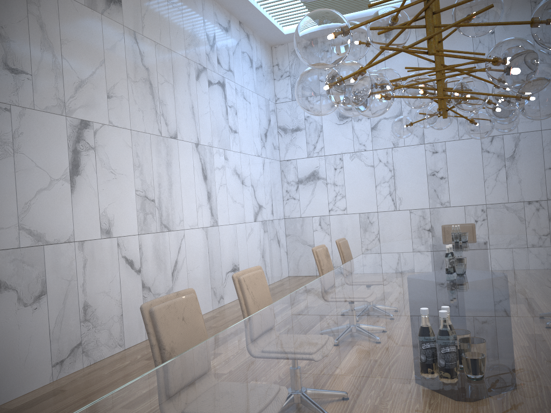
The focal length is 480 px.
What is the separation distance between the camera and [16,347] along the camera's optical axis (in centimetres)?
403

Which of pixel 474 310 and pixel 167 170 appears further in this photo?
pixel 167 170

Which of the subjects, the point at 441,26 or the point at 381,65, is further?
the point at 381,65

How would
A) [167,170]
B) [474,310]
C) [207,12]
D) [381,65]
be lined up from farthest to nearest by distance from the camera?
1. [381,65]
2. [207,12]
3. [167,170]
4. [474,310]

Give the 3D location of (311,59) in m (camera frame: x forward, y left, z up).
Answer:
(2.28, -0.17, 0.70)

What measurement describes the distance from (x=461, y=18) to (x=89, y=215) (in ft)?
12.7

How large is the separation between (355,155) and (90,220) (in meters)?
6.07

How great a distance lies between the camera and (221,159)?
779cm

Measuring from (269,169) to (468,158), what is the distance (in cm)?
383

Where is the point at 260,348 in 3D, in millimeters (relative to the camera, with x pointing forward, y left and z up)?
(1955, 63, -583)

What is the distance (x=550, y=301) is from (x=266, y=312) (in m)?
1.47

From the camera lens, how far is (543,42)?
2405 millimetres

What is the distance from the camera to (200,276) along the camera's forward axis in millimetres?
6885

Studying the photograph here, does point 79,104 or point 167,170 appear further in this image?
point 167,170

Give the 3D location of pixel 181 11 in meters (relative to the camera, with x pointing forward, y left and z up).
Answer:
(6.96, 1.37, 2.85)

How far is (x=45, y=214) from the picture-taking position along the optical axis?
441 cm

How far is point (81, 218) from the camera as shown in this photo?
15.8ft

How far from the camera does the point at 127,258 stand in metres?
5.43

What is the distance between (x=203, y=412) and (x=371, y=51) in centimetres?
927

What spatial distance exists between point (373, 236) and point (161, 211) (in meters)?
4.94

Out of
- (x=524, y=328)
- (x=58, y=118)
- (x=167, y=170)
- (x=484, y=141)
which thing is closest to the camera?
(x=524, y=328)

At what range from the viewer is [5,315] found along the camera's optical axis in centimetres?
395

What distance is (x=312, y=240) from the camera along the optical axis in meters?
10.1
